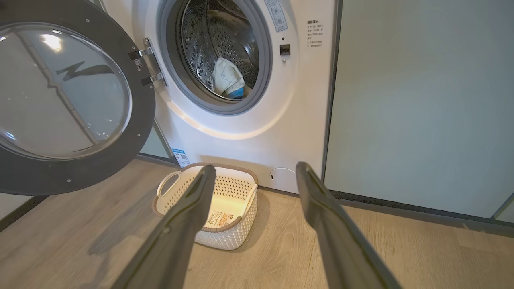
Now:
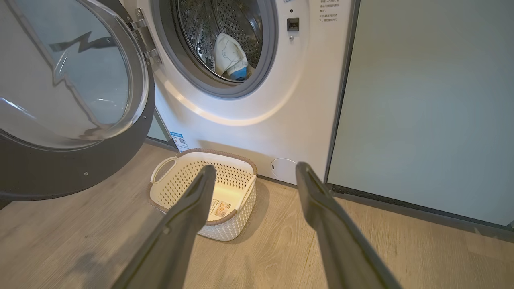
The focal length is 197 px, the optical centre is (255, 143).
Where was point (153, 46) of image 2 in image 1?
[159, 71]
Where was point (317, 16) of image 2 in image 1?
[305, 43]
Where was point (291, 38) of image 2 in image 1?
[284, 61]
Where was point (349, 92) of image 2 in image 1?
[336, 105]
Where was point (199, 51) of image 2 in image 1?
[199, 74]
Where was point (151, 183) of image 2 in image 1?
[156, 197]
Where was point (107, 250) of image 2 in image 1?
[113, 267]
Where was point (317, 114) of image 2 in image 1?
[309, 125]
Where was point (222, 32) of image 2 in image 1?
[220, 56]
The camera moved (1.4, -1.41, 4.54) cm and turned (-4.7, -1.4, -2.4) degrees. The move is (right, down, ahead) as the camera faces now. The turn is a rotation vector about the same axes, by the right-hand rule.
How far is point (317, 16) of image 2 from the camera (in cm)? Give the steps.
Same point in image 1: (305, 43)
Lens distortion: small
With the camera's turn undone = (305, 43) rotated by (4.7, 1.4, 2.4) degrees = (317, 23)
Shift in y = 23 - 16 = 7 px, too small to triangulate
Depth by eye ≈ 32.3 cm
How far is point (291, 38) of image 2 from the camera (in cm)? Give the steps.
Same point in image 1: (284, 61)
Lens distortion: small
With the camera's turn undone = (284, 61) rotated by (4.7, 1.4, 2.4) degrees = (294, 42)
Shift in y = 42 - 38 = 4 px, too small to triangulate
Depth by eye ≈ 38.1 cm
